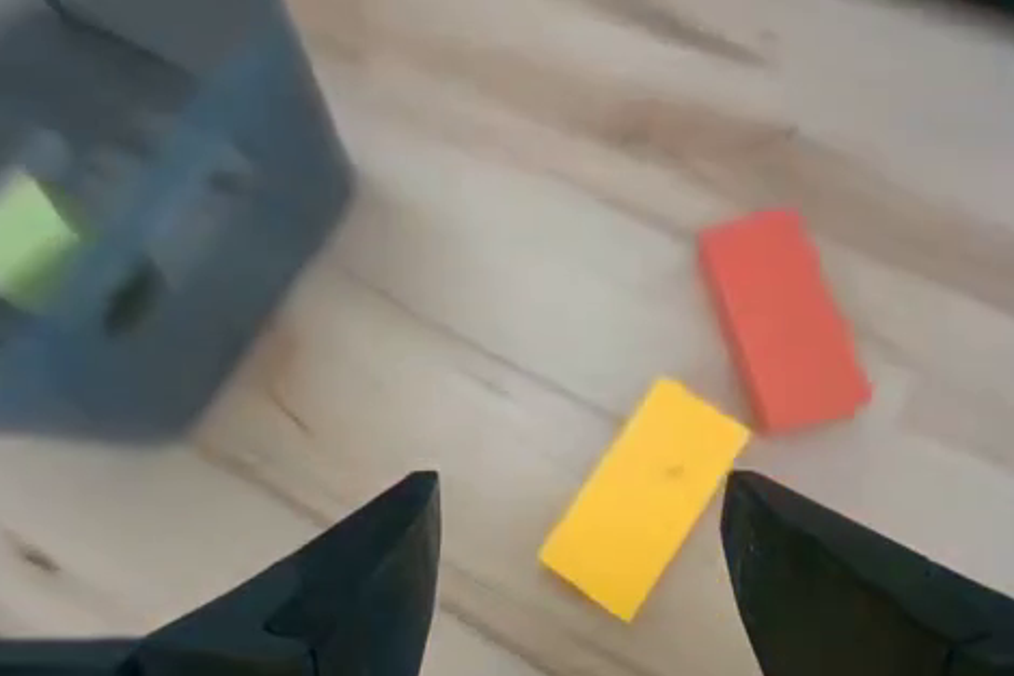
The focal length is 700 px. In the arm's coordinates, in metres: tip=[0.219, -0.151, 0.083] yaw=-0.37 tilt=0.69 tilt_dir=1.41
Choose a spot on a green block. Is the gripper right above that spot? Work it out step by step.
Green block: pixel (14, 230)
Going straight down, the gripper lands at: (609, 545)
Gap right in the picture ≈ -0.175 m
Gap up in the picture ≈ 0.093 m
Picture right, in the arm's axes = (cos(yaw), sin(yaw)) = (cos(-0.37), sin(-0.37)) = (0.932, -0.362)
Picture up, in the arm's axes = (-sin(yaw), cos(yaw)) = (0.362, 0.932)
Move = gap right × picture right + gap up × picture up = -0.175 × (0.932, -0.362) + 0.093 × (0.362, 0.932) = (-0.129, 0.150) m
New position = tip + move = (0.219, -0.151) + (-0.129, 0.150) = (0.090, -0.001) m
Length of the move = √((-0.129)² + 0.150²) = 0.198 m
Lined up (within 0.02 m)? 0.198 ≥ 0.02, so no
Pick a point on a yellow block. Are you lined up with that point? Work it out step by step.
Yellow block: pixel (648, 497)
Going straight down, the gripper lands at: (609, 545)
Gap right in the picture ≈ 0.011 m
Gap up in the picture ≈ 0.012 m
Picture right, in the arm's axes = (cos(yaw), sin(yaw)) = (cos(-0.37), sin(-0.37)) = (0.932, -0.362)
Picture up, in the arm's axes = (-sin(yaw), cos(yaw)) = (0.362, 0.932)
Move = gap right × picture right + gap up × picture up = 0.011 × (0.932, -0.362) + 0.012 × (0.362, 0.932) = (0.015, 0.007) m
New position = tip + move = (0.219, -0.151) + (0.015, 0.007) = (0.234, -0.144) m
Length of the move = √(0.015² + 0.007²) = 0.017 m
Lined up (within 0.02 m)? 0.017 < 0.02, so yes
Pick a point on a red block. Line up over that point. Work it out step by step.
Red block: pixel (786, 318)
Going straight down, the gripper lands at: (609, 545)
Gap right in the picture ≈ 0.052 m
Gap up in the picture ≈ 0.061 m
Picture right, in the arm's axes = (cos(yaw), sin(yaw)) = (cos(-0.37), sin(-0.37)) = (0.932, -0.362)
Picture up, in the arm's axes = (-sin(yaw), cos(yaw)) = (0.362, 0.932)
Move = gap right × picture right + gap up × picture up = 0.052 × (0.932, -0.362) + 0.061 × (0.362, 0.932) = (0.071, 0.038) m
New position = tip + move = (0.219, -0.151) + (0.071, 0.038) = (0.290, -0.113) m
Length of the move = √(0.071² + 0.038²) = 0.081 m
Lined up to begin with (within 0.02 m)? 0.081 ≥ 0.02, so no
